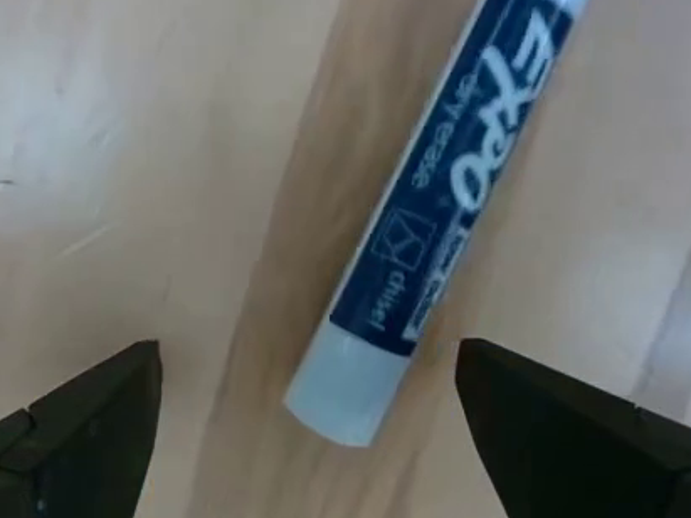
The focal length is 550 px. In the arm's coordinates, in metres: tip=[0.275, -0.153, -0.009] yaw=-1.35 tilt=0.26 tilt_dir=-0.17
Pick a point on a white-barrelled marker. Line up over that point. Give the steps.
White-barrelled marker: pixel (342, 391)
Where the gripper would land: (316, 367)
Gap right in the picture ≈ 0.004 m
Gap up in the picture ≈ -0.003 m
Picture right, in the arm's axes = (cos(yaw), sin(yaw)) = (cos(-1.35), sin(-1.35)) = (0.219, -0.976)
Picture up, in the arm's axes = (-sin(yaw), cos(yaw)) = (0.976, 0.219)
Move = gap right × picture right + gap up × picture up = 0.004 × (0.219, -0.976) + (-0.003) × (0.976, 0.219) = (-0.002, -0.005) m
Goal = tip + move = (0.275, -0.153) + (-0.002, -0.005) = (0.273, -0.158) m
Distance to move = √((-0.002)² + (-0.005)²) = 0.005 m
Already lined up (within 0.02 m)? 0.005 < 0.02, so yes
